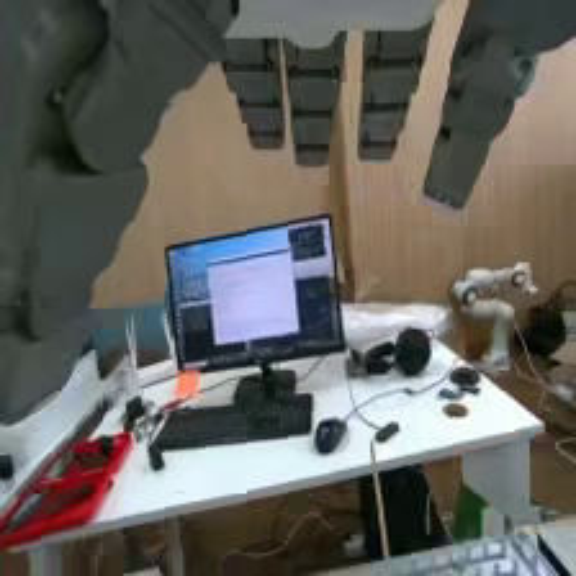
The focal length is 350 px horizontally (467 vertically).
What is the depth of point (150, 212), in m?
2.699
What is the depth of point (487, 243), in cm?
282.6
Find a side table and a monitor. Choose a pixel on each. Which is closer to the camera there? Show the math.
Side table: at (207, 482), depth ≈ 81.3 cm
Monitor: at (258, 289), depth ≈ 112.1 cm
Depths: 81.3 < 112.1
Closer to the camera: side table
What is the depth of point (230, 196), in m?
2.699
